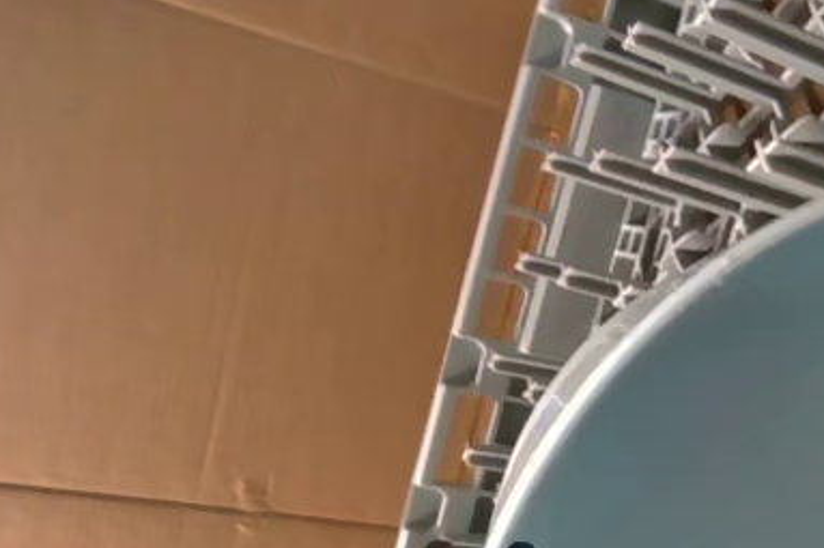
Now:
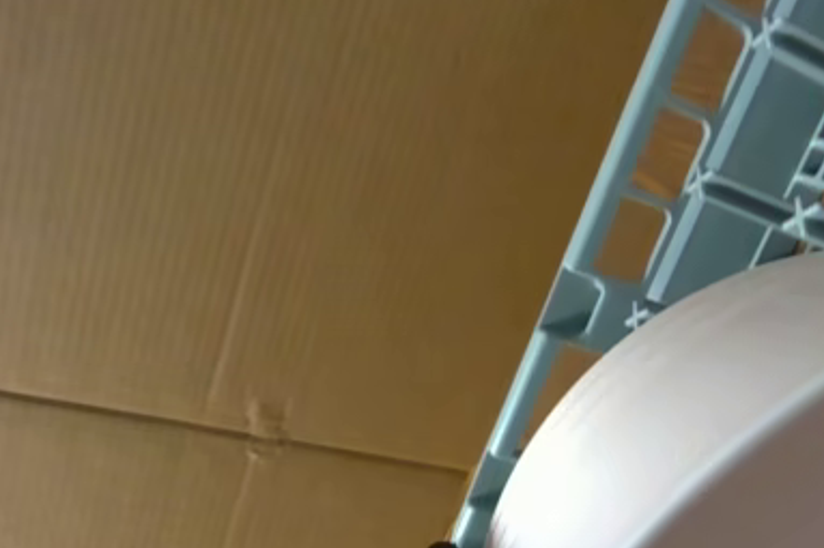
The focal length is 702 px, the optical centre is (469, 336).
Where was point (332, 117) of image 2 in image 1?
[288, 243]
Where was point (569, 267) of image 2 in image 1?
[456, 333]
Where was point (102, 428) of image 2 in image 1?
[113, 513]
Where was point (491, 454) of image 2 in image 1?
[417, 485]
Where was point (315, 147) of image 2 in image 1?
[276, 267]
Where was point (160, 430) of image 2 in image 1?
[162, 511]
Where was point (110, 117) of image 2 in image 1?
[116, 259]
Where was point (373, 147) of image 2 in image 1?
[322, 263]
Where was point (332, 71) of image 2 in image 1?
[285, 210]
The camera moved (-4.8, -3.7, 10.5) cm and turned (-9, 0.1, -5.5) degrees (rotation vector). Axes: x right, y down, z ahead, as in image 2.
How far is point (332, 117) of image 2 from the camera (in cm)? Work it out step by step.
In image 1: (288, 243)
Lens distortion: small
Corrected for the turn = (288, 243) rotated by (9, -0.1, 5.5) degrees = (296, 110)
Disparity in x = 296 - 332 = -36 px
Pixels from centre = 296 - 469 = -173 px
Depth = (focal length * move right - pixels from centre * move ahead) / disparity = (702 * (-4.8) - (-173) * 10.5) / (-36) = (-3369.6 - (-1816.5)) / (-36) = -1553.1 / (-36) = 43.1 cm
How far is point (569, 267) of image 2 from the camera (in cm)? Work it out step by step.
In image 1: (456, 333)
Lens distortion: small
Corrected for the turn = (456, 333) rotated by (9, -0.1, 5.5) degrees = (460, 221)
Disparity in x = 460 - 569 = -109 px
Pixels from centre = 460 - 469 = -9 px
Depth = (focal length * move right - pixels from centre * move ahead) / disparity = (702 * (-4.8) - (-9) * 10.5) / (-109) = (-3369.6 - (-94.5)) / (-109) = -3275.1 / (-109) = 30.0 cm
